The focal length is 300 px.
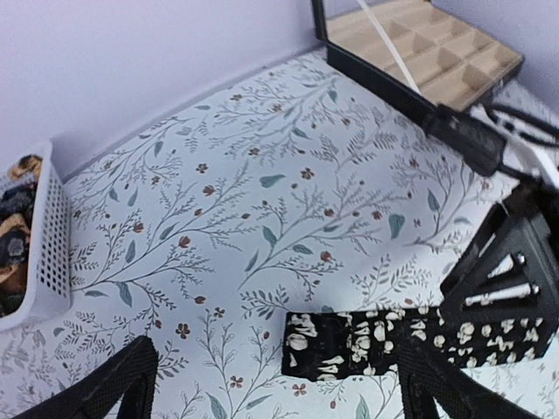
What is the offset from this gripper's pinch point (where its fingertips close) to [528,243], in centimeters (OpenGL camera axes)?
(13.8, 3.1, -2.9)

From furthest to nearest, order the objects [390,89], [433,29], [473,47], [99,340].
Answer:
[433,29], [473,47], [390,89], [99,340]

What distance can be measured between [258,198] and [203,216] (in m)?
0.07

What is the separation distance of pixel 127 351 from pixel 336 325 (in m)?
0.19

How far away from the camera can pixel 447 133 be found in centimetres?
15.8

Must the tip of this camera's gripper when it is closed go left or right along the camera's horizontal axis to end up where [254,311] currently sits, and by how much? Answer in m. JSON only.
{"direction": "left", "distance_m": 0.023}

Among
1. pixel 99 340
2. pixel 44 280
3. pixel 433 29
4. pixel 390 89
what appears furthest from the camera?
pixel 433 29

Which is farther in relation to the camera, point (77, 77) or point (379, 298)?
point (77, 77)

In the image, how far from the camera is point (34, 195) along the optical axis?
33.5 centimetres

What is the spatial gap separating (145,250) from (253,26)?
15.30 inches

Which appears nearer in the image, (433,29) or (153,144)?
(153,144)

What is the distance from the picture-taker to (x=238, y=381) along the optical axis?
25.8cm

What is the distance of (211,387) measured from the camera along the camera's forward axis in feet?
0.84

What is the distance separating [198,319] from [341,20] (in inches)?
20.15

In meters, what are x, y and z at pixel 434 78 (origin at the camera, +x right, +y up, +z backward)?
(0.270, 0.218, -0.431)

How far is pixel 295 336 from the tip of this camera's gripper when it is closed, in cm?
15.3

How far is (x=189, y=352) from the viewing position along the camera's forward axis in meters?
0.28

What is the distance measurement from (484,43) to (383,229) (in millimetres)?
476

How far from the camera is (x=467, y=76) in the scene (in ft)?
1.34

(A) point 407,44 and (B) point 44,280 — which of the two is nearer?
(B) point 44,280

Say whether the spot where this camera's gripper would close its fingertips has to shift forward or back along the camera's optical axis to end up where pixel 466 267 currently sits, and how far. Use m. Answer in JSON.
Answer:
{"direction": "forward", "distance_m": 0.090}

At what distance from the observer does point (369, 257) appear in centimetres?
30.7

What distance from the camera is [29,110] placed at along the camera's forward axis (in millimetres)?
330

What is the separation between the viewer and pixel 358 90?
0.44 meters

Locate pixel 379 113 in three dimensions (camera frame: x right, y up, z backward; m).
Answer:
(0.152, 0.135, -0.410)

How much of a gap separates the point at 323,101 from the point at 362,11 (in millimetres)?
220

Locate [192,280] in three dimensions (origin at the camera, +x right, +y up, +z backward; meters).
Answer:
(-0.094, -0.084, -0.317)
